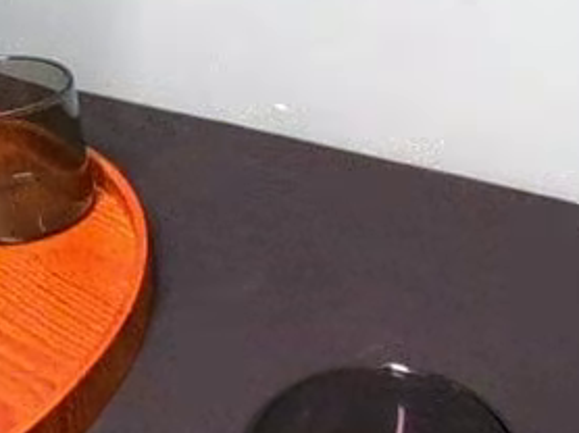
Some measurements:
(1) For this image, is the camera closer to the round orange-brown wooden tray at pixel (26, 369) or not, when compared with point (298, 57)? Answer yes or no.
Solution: Yes
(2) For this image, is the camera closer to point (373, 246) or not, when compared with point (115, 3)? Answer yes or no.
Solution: Yes
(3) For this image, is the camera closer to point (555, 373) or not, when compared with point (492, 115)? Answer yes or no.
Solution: Yes
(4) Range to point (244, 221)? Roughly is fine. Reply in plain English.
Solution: It's about 39 cm away.
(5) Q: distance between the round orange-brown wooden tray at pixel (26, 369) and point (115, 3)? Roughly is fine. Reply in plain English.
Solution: Straight line: 27 cm.
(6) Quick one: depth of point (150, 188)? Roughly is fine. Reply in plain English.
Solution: I'd estimate 42 cm.
